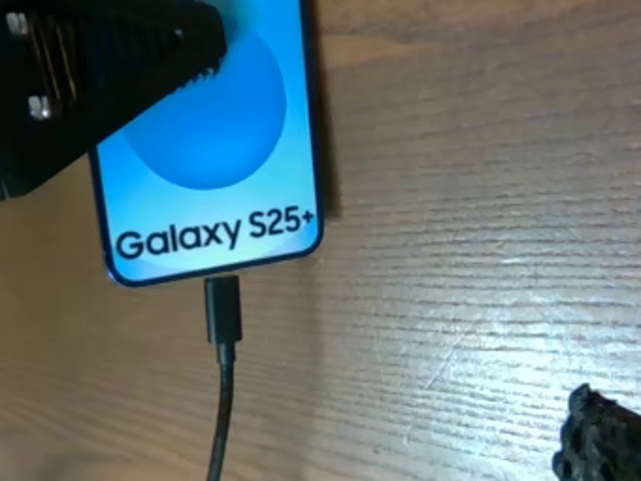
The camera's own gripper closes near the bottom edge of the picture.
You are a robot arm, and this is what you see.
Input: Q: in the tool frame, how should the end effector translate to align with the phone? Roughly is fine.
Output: Adjust 9 millimeters left and 13 millimeters up.
